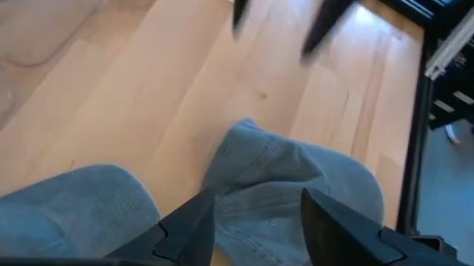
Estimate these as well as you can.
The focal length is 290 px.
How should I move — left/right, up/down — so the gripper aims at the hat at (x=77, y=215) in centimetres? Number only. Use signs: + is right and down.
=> (-13.4, 7.9)
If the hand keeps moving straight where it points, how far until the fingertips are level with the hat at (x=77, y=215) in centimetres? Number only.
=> 11.5
